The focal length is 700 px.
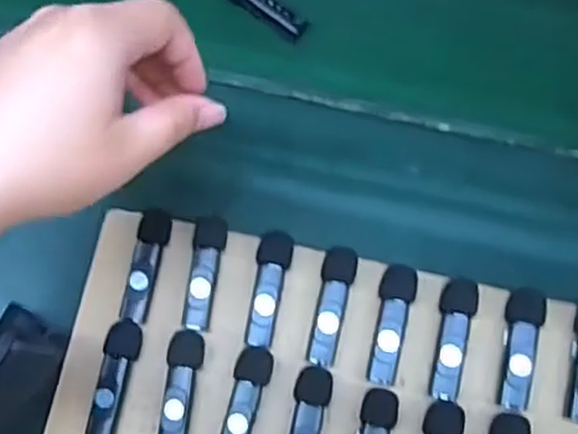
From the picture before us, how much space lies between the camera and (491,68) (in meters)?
0.46

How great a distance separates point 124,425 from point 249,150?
174 mm

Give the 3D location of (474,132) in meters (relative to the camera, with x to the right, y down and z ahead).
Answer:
(0.112, -0.051, 0.455)

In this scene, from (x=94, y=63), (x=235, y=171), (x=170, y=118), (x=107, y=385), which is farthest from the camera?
(x=235, y=171)

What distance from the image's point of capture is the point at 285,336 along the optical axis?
1.273ft

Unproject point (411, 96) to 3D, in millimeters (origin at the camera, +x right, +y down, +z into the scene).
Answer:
(73, -73, 454)

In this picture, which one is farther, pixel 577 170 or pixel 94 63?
pixel 577 170

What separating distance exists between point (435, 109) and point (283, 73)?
9.8cm

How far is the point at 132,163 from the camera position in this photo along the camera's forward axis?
27.4 cm

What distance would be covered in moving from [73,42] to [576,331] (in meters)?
0.30

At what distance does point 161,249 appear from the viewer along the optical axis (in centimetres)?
39.0

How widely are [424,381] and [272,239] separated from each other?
0.11 m

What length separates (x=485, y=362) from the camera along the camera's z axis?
387 mm

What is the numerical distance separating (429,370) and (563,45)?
0.23 m

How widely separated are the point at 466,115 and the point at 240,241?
16.6 cm

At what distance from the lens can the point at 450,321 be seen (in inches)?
15.24

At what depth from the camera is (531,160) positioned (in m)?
0.45

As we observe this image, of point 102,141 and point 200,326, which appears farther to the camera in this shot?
point 200,326

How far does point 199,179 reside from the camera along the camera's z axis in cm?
41.9

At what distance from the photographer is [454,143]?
17.55 inches

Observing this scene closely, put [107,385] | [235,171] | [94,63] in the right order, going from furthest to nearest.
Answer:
[235,171], [107,385], [94,63]

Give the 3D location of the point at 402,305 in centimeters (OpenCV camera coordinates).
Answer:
(6.0, 4.9, 38.8)

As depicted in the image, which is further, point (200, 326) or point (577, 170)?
point (577, 170)
